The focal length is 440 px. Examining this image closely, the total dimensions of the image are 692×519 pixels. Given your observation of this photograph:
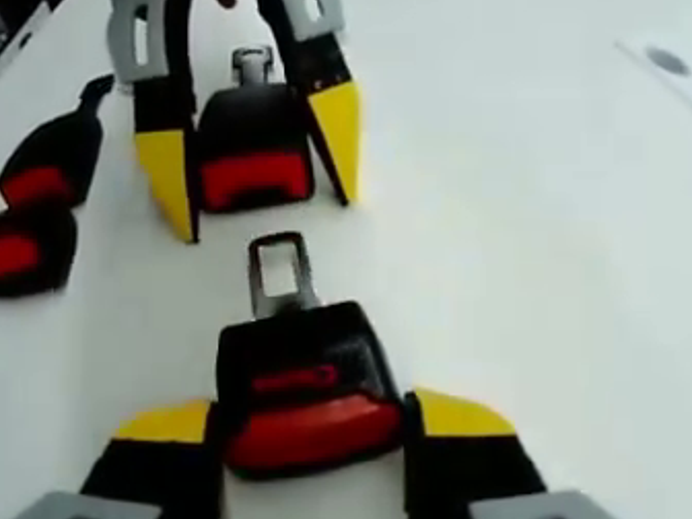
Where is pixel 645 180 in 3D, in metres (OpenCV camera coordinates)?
(0.153, -0.034, 0.180)

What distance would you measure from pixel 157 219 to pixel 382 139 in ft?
0.381

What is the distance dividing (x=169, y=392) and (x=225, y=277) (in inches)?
2.01

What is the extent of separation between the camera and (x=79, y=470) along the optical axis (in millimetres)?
120

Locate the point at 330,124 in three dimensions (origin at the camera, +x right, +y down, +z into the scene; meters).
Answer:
(-0.006, -0.054, 0.168)

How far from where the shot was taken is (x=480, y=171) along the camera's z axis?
19.2 centimetres

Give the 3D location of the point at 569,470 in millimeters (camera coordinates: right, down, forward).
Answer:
(71, 68, 113)

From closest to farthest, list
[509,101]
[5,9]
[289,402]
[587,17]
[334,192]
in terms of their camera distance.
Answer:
1. [289,402]
2. [334,192]
3. [509,101]
4. [587,17]
5. [5,9]

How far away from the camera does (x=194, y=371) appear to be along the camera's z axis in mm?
144

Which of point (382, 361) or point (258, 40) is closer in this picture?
point (382, 361)

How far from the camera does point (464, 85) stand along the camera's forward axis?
0.236 metres

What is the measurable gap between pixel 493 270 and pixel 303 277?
0.234 ft

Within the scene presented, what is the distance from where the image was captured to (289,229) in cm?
18.0

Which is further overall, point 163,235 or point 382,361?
point 163,235

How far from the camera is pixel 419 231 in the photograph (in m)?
0.174

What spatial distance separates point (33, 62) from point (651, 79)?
585 millimetres

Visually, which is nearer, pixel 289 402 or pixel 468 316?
pixel 289 402

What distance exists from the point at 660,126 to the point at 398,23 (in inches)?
7.96

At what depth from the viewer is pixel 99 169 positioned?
0.217 meters

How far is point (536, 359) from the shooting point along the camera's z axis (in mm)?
137

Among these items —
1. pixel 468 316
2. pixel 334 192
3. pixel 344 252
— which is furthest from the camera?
pixel 334 192

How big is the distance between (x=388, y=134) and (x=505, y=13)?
196 millimetres

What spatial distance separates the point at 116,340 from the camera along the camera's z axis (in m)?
0.152
